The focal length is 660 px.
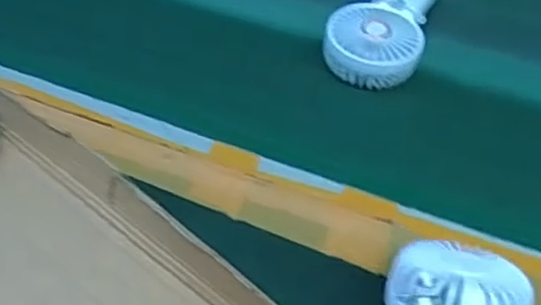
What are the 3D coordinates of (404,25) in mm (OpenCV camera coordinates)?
(124, -121, 658)

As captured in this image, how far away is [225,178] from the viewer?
1.860 ft

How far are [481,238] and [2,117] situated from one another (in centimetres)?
41.0

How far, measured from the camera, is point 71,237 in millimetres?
524

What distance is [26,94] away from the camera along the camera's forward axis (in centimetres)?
57.0

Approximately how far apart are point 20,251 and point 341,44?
0.352 m

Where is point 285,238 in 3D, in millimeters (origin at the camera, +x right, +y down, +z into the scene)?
(10, 69, 542)

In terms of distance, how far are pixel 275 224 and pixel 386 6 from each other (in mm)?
275

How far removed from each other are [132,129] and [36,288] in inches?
6.45

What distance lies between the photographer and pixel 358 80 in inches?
25.47

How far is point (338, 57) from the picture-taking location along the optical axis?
648mm

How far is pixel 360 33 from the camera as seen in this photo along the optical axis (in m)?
0.650

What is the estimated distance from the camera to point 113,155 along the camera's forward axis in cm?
54.1

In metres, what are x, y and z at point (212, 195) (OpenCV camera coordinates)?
(-0.050, 0.036, 0.556)

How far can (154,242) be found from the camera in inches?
20.40

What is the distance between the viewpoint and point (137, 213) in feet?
1.716

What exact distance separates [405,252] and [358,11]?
0.269 metres
